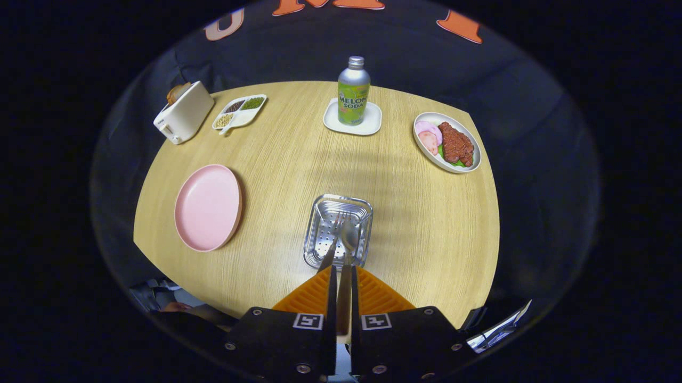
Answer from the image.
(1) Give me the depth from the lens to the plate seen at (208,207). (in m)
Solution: Roughly 0.299 m.
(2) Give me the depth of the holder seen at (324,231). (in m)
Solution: Roughly 0.280 m.
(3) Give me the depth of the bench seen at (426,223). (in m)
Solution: Roughly 0.307 m.
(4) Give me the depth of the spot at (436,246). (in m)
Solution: Roughly 0.292 m.
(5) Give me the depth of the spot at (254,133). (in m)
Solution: Roughly 0.368 m.
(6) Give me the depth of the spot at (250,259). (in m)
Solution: Roughly 0.276 m.
